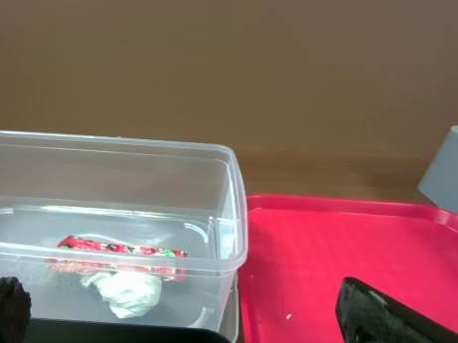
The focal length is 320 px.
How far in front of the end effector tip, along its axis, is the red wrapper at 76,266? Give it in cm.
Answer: Roughly 9.2 cm.
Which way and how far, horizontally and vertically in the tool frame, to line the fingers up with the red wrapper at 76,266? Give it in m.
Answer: Move the gripper 0.069 m left and 0.070 m down.
